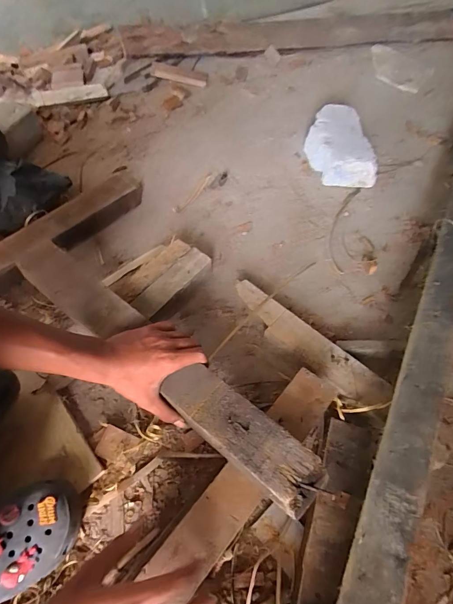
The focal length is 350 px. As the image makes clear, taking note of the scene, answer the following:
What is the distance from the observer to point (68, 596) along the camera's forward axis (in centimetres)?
27.7

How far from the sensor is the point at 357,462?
1.496 feet

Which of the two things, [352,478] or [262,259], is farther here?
[262,259]

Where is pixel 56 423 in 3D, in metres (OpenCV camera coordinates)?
(-0.247, 0.178, 0.485)

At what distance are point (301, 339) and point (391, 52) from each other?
3.582 ft

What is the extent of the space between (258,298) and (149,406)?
279 millimetres

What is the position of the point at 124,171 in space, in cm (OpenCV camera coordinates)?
(-22.9, -28.5, 80.4)

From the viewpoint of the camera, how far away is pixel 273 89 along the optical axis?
3.445 feet

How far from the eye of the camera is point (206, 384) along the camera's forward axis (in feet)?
1.42

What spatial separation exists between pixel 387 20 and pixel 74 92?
99.2 cm

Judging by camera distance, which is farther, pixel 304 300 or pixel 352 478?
pixel 304 300

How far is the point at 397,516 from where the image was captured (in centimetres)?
35.9

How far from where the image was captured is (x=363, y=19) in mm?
1193

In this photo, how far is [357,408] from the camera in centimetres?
49.3

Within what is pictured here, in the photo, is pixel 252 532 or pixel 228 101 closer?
pixel 252 532

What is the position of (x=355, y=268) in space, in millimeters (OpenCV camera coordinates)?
(251, -60, 699)

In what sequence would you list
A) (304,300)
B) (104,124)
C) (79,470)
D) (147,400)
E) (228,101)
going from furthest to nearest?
(228,101), (104,124), (304,300), (79,470), (147,400)

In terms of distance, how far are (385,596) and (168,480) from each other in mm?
282

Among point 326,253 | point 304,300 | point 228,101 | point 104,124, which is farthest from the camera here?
point 228,101

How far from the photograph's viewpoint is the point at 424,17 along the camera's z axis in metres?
1.24

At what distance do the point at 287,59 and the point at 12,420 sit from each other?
3.890 feet

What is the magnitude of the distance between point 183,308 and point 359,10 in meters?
1.23

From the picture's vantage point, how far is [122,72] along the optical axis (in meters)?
0.99
